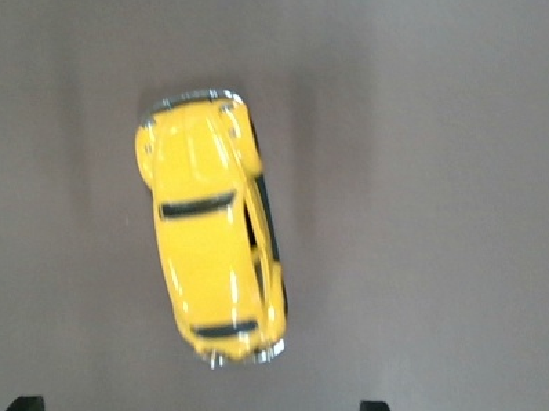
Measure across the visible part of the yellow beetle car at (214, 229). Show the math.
Actual size ≈ 11.2 cm
Endpoints: (183, 94), (246, 362)
Apparent size = sqrt((246 - 183)^2 + (362 - 94)^2) = 275 px
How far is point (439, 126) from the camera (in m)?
0.208
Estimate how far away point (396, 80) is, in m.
0.206
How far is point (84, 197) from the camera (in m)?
0.230
